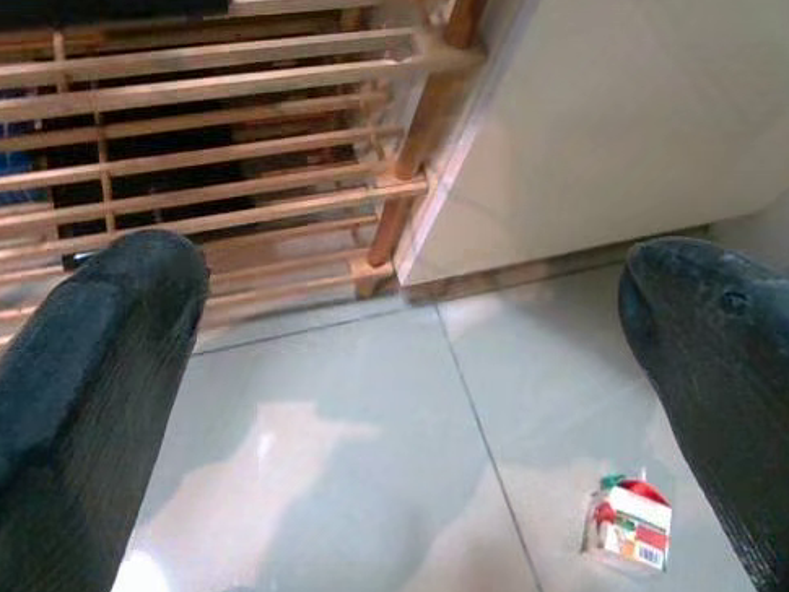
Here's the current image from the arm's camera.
Edge to edge, the small red-and-green carton spans 3.5 inches.
